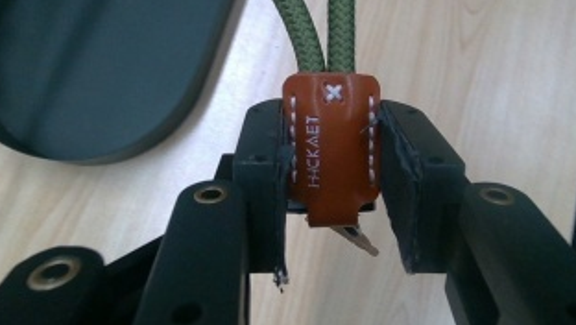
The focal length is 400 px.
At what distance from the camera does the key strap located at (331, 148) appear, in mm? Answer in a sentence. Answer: Seen from the camera, the key strap located at (331, 148) lies at a depth of 91 millimeters.
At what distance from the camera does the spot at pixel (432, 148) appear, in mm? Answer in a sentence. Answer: Seen from the camera, the spot at pixel (432, 148) lies at a depth of 78 millimeters.
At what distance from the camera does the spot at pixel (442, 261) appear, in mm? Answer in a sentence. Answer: Seen from the camera, the spot at pixel (442, 261) lies at a depth of 81 millimeters.
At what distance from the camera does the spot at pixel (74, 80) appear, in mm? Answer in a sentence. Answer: Seen from the camera, the spot at pixel (74, 80) lies at a depth of 273 millimeters.
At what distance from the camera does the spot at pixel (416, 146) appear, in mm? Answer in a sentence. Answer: Seen from the camera, the spot at pixel (416, 146) lies at a depth of 78 millimeters.
